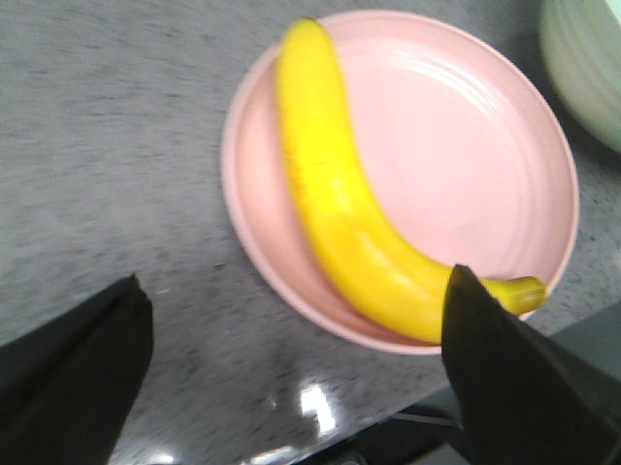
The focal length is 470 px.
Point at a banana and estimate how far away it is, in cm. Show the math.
Position in the image: (335, 195)
Endpoints: (277, 61), (423, 340)
Size in the image = √((423 − 277)² + (340 − 61)²) = 315 px
Actual size ≈ 15.6 cm
Depth = focal length × actual size / size in the image = 470 × 15.6 / 315 = 23.3 cm
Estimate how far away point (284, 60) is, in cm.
24.3
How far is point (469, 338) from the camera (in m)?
0.098
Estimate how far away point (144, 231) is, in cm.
24.2
